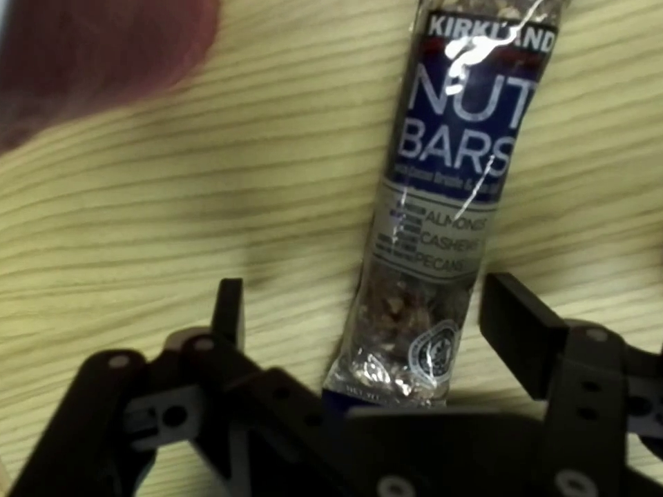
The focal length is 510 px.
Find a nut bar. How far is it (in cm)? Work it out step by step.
Pixel: (425, 228)
Opposite edges: (380, 182), (493, 216)
Span in pixels = sqrt((493 - 380)^2 + (216 - 182)^2) = 118 px
Real span ≈ 3.3 cm
Depth = focal length * real span / span in pixels = 510 * 3.3 / 118 = 14.3 cm
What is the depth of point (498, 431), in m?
0.091
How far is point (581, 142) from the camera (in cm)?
15.1
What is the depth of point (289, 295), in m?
0.181
